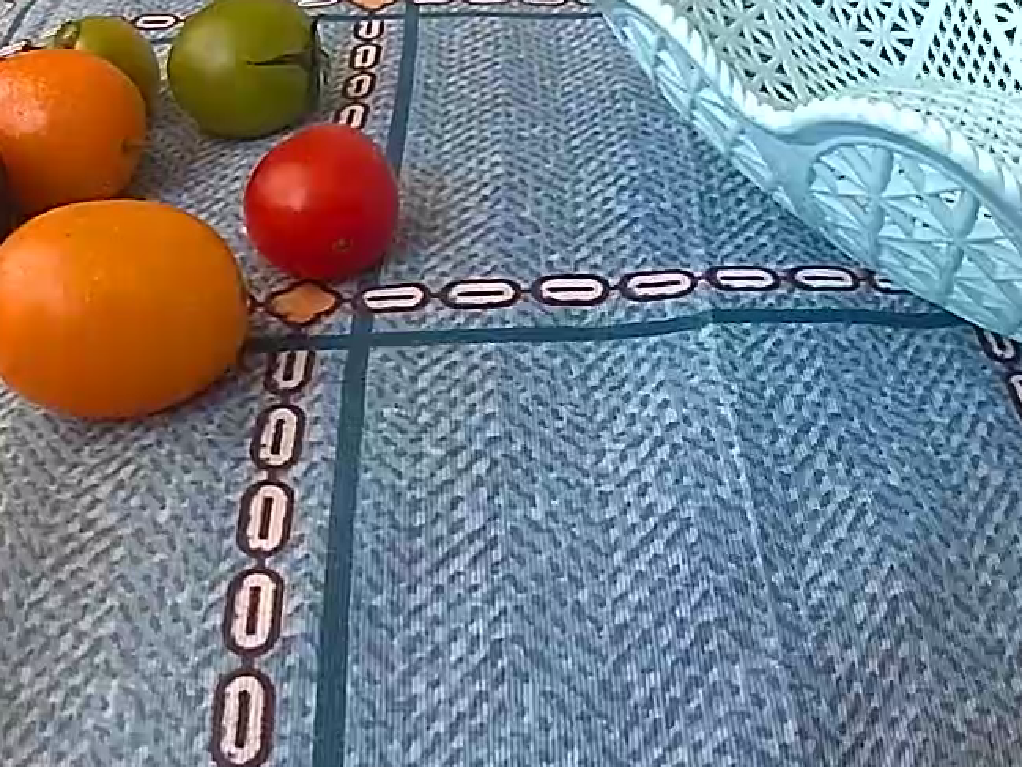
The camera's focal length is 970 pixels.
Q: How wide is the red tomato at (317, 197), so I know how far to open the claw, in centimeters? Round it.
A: 3
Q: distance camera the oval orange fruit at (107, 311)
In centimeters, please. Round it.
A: 13
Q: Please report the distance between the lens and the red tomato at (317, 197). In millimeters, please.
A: 157
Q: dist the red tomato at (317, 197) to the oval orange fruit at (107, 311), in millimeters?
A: 44
